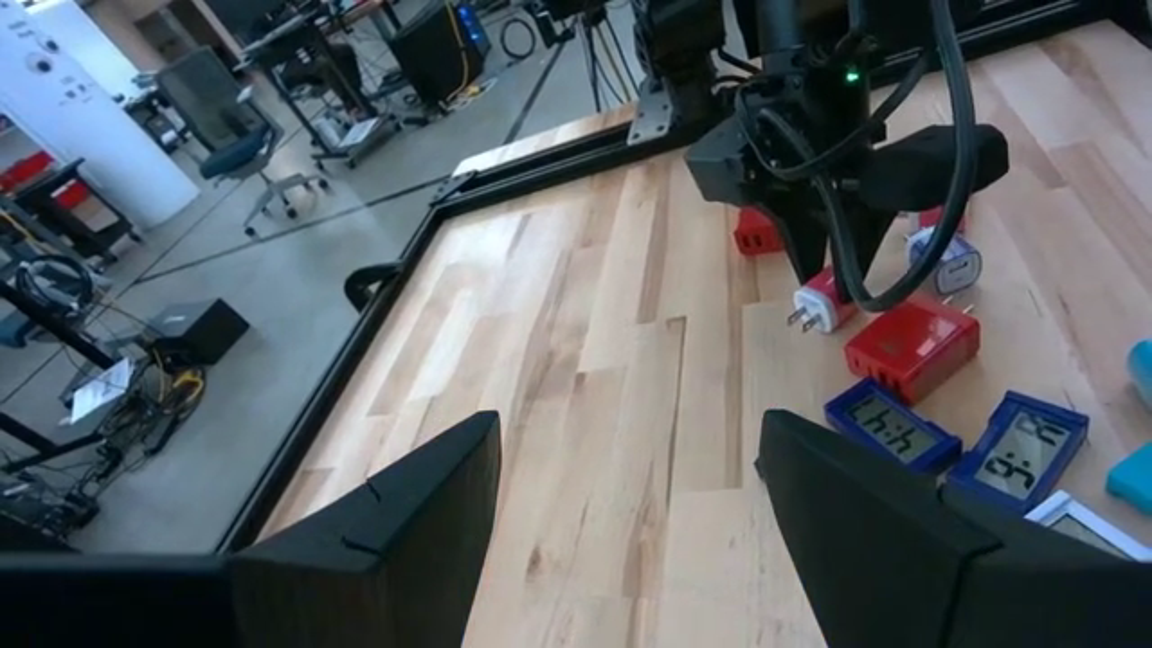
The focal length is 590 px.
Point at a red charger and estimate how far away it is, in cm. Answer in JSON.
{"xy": [918, 342], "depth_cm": 32.4}
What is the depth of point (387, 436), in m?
0.511
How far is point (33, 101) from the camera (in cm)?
452.0
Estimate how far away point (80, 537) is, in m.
2.398
